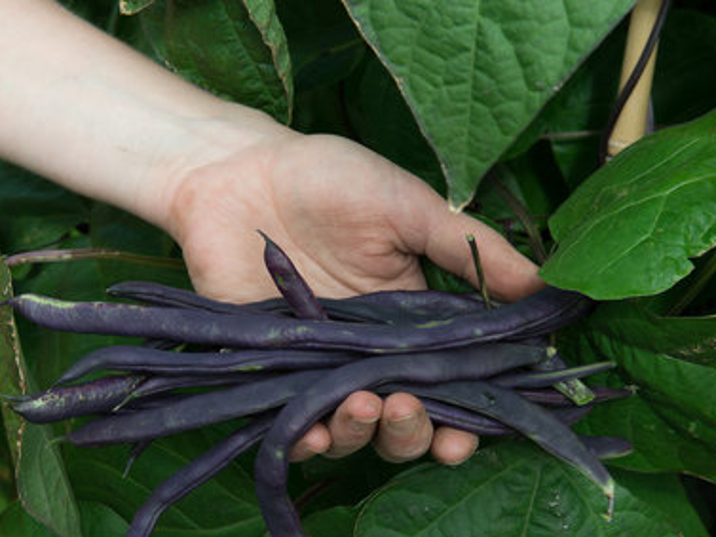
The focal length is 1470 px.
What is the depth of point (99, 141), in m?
0.50
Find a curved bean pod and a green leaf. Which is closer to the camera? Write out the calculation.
Curved bean pod: pixel (304, 333), depth ≈ 40.1 cm
Green leaf: pixel (31, 437), depth ≈ 44.2 cm
Comparison: 40.1 < 44.2
Closer to the camera: curved bean pod
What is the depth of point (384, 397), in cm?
40.4
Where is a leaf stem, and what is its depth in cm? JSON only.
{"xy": [88, 257], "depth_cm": 48.5}
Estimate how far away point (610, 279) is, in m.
0.36
